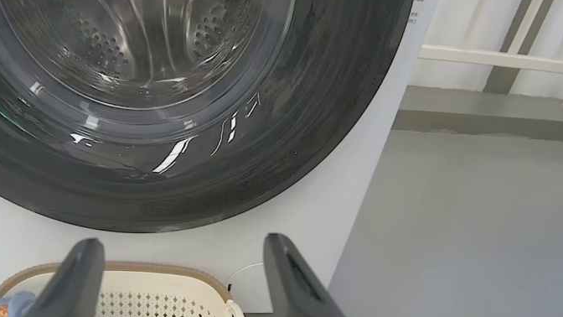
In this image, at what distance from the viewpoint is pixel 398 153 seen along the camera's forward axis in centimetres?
123.4

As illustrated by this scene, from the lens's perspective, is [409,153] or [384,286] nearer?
[384,286]

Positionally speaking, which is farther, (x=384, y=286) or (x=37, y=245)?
(x=384, y=286)

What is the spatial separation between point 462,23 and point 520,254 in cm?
72.8

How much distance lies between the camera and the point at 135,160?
1.356 feet

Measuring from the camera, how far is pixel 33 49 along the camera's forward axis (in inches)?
14.71

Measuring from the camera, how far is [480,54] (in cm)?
141.2

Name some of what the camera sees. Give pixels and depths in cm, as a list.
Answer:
- raised grey kerb (539,122): 142.6 cm

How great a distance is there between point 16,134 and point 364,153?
376 mm

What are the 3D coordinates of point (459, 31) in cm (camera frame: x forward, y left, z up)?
(136.8, -51.4, 37.3)

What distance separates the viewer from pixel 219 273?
1.825 ft

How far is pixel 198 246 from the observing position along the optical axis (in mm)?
519

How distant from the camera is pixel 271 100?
0.416 m

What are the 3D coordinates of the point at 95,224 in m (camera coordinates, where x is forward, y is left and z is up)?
(0.421, 0.201, -0.073)

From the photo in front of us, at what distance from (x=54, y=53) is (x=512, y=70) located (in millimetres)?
1468

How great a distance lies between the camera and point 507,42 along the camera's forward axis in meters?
1.408

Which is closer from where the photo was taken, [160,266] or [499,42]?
[160,266]

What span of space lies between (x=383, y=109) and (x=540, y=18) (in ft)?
3.722
